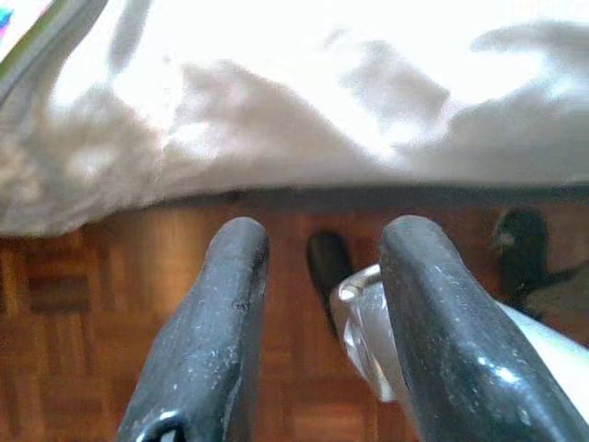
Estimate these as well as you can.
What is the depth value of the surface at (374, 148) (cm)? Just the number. 24.5
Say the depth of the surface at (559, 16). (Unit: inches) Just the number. 6.4
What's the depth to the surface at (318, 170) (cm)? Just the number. 27.8
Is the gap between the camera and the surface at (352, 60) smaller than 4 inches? no
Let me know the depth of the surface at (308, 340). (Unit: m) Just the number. 0.712
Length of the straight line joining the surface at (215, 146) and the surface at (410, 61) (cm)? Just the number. 13.6
